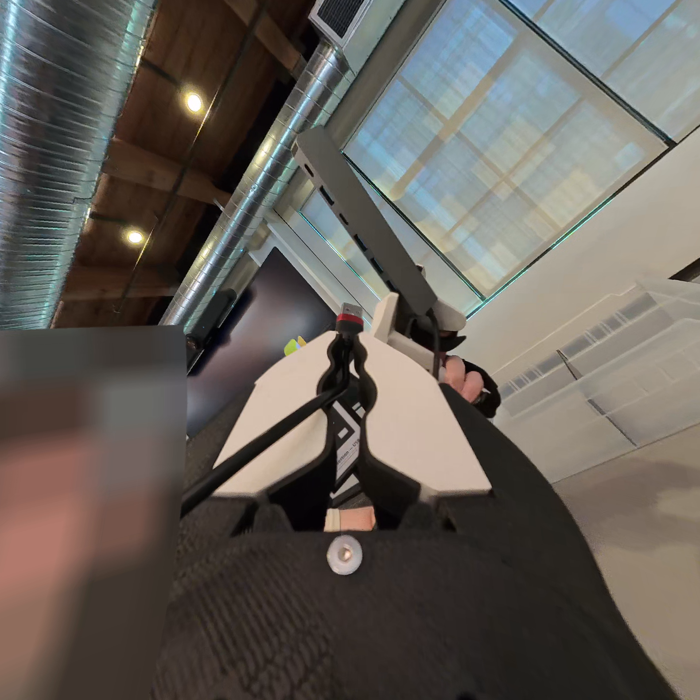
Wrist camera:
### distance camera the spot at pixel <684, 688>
0.173 meters.

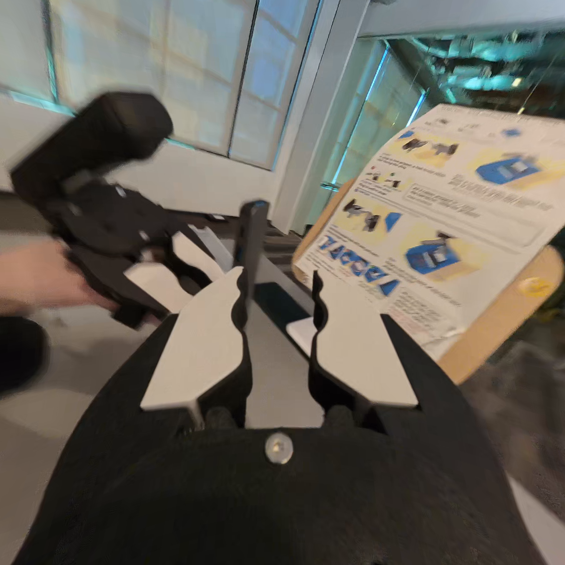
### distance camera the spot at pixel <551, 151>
0.322 meters.

